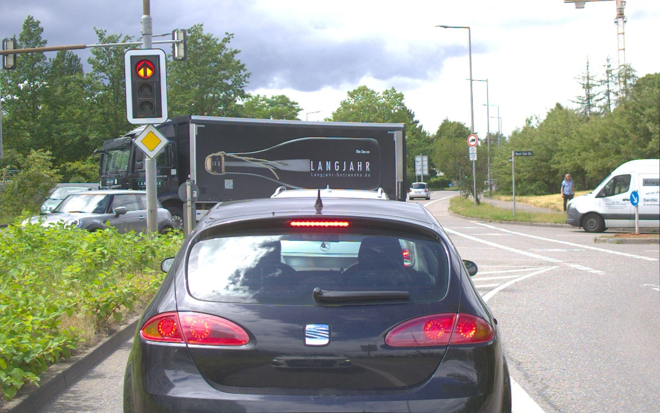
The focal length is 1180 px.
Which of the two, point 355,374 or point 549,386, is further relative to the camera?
point 549,386

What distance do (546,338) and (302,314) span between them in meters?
7.35

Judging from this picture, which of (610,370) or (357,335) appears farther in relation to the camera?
(610,370)

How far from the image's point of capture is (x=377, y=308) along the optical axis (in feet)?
16.1

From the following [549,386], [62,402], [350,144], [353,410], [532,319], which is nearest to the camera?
[353,410]

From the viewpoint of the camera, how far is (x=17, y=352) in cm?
761

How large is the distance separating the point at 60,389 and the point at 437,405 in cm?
420

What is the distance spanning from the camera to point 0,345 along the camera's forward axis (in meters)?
7.92

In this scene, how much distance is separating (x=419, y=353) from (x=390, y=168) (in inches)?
1249

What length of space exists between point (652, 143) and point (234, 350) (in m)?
54.8

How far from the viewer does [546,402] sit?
27.7 feet

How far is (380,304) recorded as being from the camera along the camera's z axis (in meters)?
4.99

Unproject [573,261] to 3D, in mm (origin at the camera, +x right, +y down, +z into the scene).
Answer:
(4961, 1189, 23824)

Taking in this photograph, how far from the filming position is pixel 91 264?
14395mm

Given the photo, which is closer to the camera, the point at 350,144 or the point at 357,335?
the point at 357,335

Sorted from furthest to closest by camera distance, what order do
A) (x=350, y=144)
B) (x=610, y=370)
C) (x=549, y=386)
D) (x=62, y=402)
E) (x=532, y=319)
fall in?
(x=350, y=144) → (x=532, y=319) → (x=610, y=370) → (x=549, y=386) → (x=62, y=402)

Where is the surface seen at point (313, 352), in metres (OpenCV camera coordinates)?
(-0.06, 0.60, 4.76)

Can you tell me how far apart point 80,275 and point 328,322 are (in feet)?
26.0

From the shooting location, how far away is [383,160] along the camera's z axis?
36.4m

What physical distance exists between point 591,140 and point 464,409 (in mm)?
69684

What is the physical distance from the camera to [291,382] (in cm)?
475

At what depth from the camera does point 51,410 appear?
26.0 ft

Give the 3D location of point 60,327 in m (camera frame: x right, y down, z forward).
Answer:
(-2.09, 0.98, 9.23)
